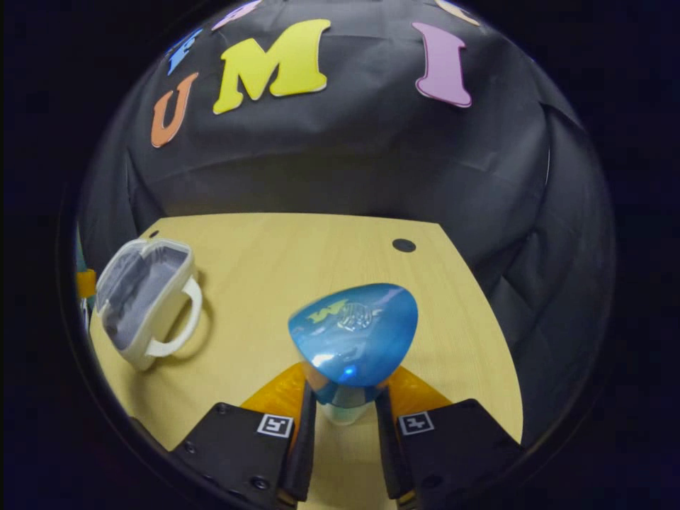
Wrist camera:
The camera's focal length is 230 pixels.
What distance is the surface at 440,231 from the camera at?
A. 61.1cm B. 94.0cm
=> A
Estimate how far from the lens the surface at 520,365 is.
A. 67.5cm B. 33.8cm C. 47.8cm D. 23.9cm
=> A
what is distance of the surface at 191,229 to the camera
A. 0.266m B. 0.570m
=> B
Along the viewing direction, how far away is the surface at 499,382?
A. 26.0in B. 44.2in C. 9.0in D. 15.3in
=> C
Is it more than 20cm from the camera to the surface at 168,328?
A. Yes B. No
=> A
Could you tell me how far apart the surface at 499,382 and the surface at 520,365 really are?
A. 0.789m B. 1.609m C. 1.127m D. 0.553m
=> A
